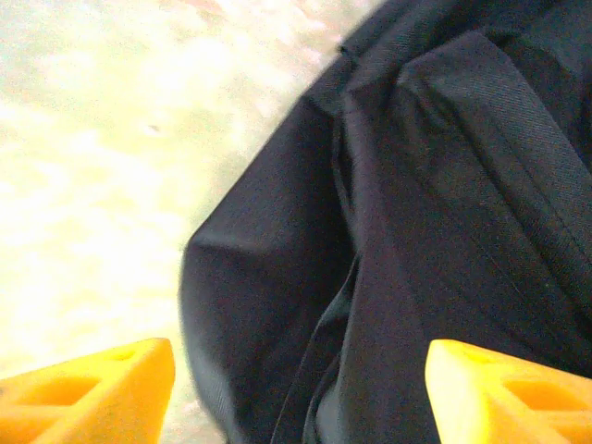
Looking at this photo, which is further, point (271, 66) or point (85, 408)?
point (271, 66)

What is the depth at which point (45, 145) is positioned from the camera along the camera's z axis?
0.16 meters

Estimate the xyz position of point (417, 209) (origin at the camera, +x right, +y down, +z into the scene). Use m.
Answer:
(0.066, -0.007, 0.198)

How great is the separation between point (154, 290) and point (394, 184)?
5.29 inches

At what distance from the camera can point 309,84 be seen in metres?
0.21

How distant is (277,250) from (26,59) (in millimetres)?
136

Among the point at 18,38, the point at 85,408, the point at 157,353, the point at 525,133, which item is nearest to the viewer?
the point at 85,408

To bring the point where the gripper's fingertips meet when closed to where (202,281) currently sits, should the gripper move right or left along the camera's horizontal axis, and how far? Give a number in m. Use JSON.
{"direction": "left", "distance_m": 0.044}

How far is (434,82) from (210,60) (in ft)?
0.39

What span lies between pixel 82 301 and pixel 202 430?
8.9 cm

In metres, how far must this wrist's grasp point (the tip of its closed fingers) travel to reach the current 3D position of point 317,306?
0.10

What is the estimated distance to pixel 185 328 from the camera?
6.48 inches

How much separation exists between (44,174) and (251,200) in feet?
0.30

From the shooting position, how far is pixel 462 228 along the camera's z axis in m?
0.20

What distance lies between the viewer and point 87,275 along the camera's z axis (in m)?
0.16

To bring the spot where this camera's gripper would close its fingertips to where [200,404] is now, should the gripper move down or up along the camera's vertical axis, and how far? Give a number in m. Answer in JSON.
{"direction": "down", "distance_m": 0.063}

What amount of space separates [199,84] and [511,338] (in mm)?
214

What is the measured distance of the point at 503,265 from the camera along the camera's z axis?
0.20 metres

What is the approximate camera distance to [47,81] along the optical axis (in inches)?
6.17

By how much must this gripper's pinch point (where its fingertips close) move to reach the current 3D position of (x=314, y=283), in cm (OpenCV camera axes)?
(0.8, 0.2, 9.3)

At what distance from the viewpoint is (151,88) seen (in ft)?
0.57

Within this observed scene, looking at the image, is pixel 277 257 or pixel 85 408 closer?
pixel 85 408

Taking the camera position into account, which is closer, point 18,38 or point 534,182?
point 18,38

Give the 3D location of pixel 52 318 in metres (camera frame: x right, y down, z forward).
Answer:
(-0.106, 0.042, 0.157)

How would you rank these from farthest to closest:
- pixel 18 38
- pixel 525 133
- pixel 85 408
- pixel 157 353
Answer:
pixel 525 133 > pixel 18 38 > pixel 157 353 > pixel 85 408

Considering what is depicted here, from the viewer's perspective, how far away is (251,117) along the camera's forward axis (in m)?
0.20

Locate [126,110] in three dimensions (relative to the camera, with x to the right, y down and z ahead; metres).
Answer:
(-0.080, -0.052, 0.170)
